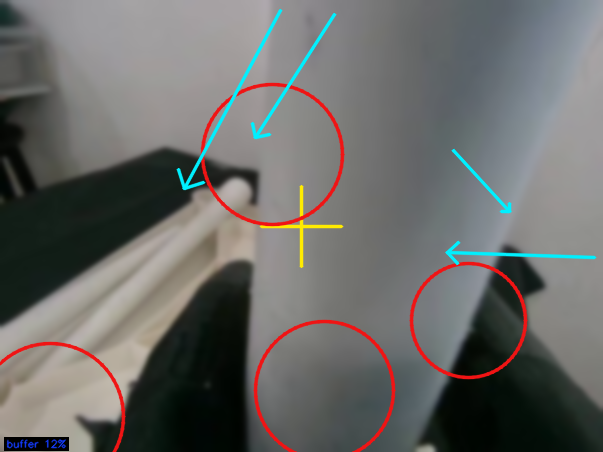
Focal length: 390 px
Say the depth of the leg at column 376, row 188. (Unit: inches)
About 2.0 inches
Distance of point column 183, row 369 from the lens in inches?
About 2.4 inches
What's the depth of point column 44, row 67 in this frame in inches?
About 36.0 inches
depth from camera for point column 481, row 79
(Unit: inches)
About 1.8 inches
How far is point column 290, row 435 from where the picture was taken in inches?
About 2.4 inches
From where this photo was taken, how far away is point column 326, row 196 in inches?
About 2.1 inches
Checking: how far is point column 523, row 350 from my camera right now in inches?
About 2.4 inches
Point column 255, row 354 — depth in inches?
About 2.4 inches
